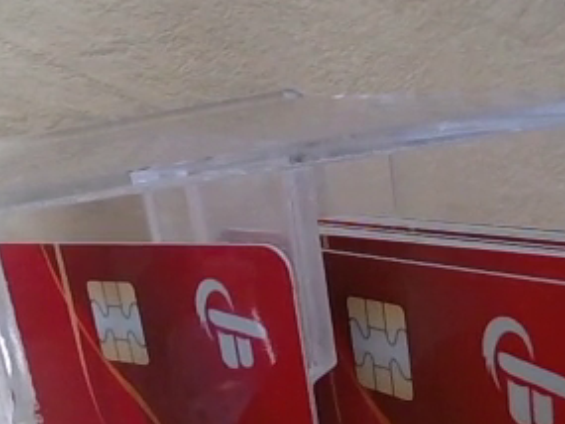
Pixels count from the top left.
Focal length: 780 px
> The spot at pixel [288, 109] or the spot at pixel [40, 300], farther from camera?
The spot at pixel [288, 109] is more distant.
> Has the spot at pixel [536, 42] got more than 11 inches of space between it and the camera? (Y/N)
N
> The spot at pixel [411, 187] — depth? Roughly is fine.
Estimated at 5 inches.
> Measure the straight-line distance from the spot at pixel [423, 167] to the spot at pixel [536, 42]. Roughly is fine.
Somewhere around 1 inch.
> Find which of the spot at pixel [409, 86] and the spot at pixel [213, 290] lies farther from the camera.
The spot at pixel [409, 86] lies farther out.
> What is the true 3D distance from the spot at pixel [288, 109] to the spot at pixel [213, 290]? Roughly is fine.
Estimated: 2 inches.
